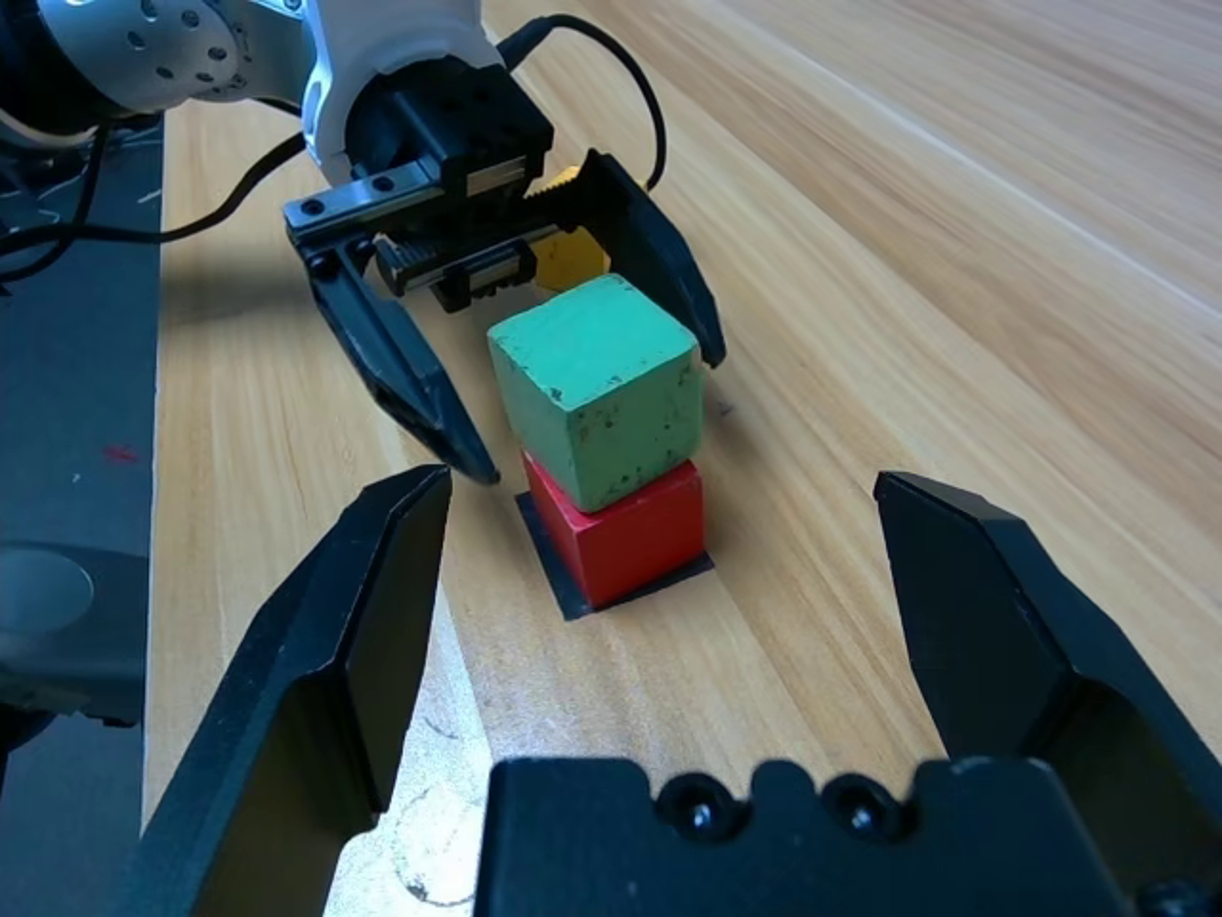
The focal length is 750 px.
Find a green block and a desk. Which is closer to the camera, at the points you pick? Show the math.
Green block: at (592, 386), depth ≈ 17.9 cm
Desk: at (993, 209), depth ≈ 34.3 cm
Comparison: 17.9 < 34.3
Answer: green block
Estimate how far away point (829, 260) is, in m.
0.331
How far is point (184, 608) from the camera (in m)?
0.243
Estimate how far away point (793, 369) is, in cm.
28.8
